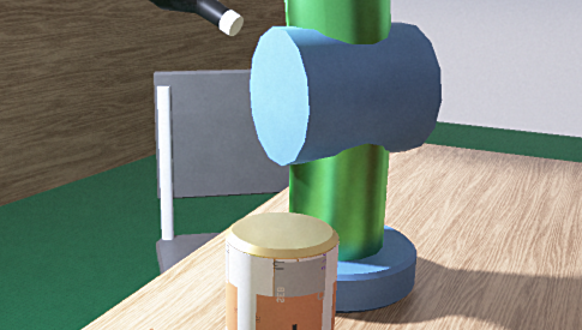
Input: Along the viewing direction, how far away is the surface at (185, 147)? Use cm.
Output: 171.1cm
Input: Along the viewing direction, how far away is the can located at (280, 305)? Use cm.
Output: 46.7cm
Input: Along the viewing direction, how far away is the surface at (375, 46)? Use cm.
Output: 59.5cm
Input: Along the viewing direction, how far away is the surface at (319, 310)? Use cm.
Output: 47.9cm
Input: Along the viewing direction, how far away is the surface at (175, 73)? Use cm.
Output: 166.1cm
Input: Along the viewing direction, how far away is the surface at (321, 142)? Use cm.
Output: 58.3cm
Input: What distance is the surface at (369, 137) from the camera at? Use cm.
Output: 60.1cm
